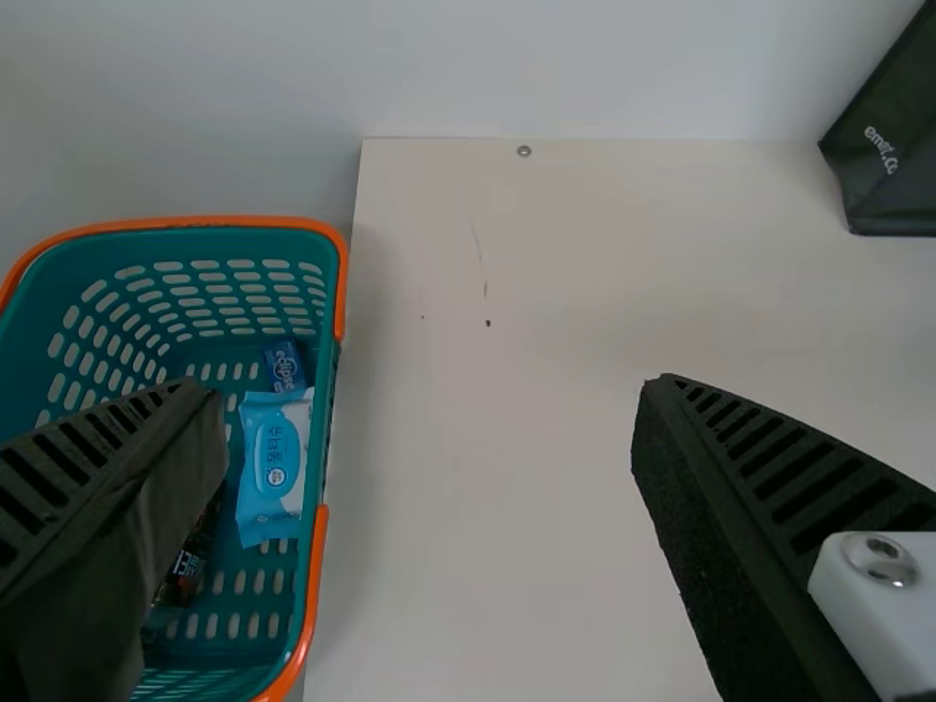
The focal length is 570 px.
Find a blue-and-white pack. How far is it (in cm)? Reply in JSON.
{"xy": [274, 417], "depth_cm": 56.0}
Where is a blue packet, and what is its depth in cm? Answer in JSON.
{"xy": [284, 361], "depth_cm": 61.6}
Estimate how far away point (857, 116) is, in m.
0.535
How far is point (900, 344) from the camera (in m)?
0.485
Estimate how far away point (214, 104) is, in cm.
56.8
